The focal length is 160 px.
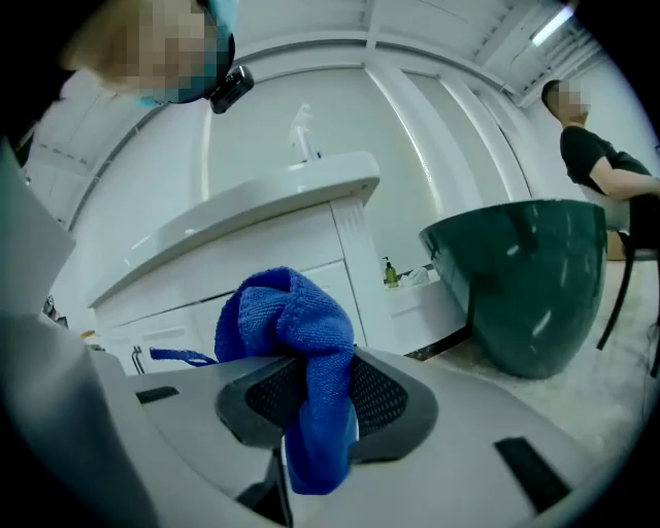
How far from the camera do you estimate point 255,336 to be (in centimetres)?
7.3

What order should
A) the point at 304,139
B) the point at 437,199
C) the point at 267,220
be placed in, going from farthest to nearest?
the point at 437,199 → the point at 304,139 → the point at 267,220

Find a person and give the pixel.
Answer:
(603, 169)

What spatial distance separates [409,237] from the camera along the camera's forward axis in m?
1.00

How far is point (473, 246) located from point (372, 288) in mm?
333

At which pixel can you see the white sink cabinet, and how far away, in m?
(248, 248), 0.236 m

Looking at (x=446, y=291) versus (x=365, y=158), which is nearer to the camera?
(x=365, y=158)

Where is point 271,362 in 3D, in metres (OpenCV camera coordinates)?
(-0.029, 0.046, 0.068)

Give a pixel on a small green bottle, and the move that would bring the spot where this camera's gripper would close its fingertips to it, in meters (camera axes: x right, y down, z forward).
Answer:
[391,273], offset (0.372, -0.029, 0.798)

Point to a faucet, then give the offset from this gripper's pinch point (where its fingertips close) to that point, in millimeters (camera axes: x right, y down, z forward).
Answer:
(302, 133), offset (-53, -346, 163)

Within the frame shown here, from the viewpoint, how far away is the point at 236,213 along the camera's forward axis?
194 mm

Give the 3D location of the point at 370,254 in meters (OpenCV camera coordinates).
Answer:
(0.064, -0.025, 0.244)

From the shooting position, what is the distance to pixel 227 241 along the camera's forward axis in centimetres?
23.4

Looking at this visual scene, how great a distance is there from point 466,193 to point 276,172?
125.8 centimetres

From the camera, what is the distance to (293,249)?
0.24 m

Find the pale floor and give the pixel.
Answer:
[619,411]

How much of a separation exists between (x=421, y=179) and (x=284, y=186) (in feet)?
4.09

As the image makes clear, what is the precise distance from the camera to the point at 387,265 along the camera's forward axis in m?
0.92

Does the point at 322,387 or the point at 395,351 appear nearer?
the point at 322,387

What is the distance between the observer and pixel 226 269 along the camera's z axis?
23.4 centimetres

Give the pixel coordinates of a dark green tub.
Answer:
(525, 285)

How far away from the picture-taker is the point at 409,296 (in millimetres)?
754

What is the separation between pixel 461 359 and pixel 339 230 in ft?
3.24
